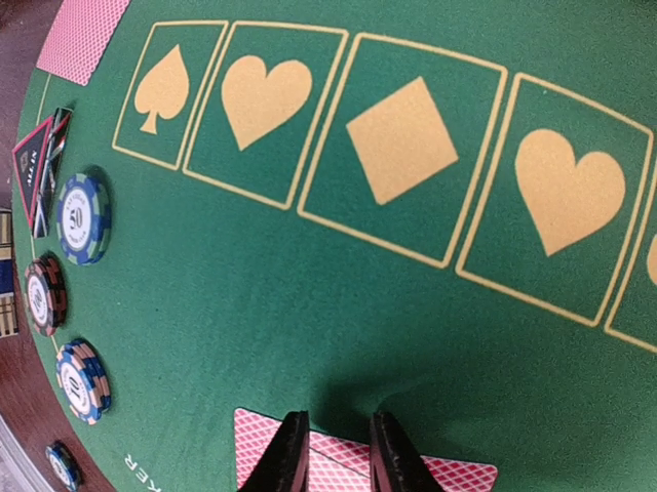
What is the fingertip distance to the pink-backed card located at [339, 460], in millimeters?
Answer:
16 millimeters
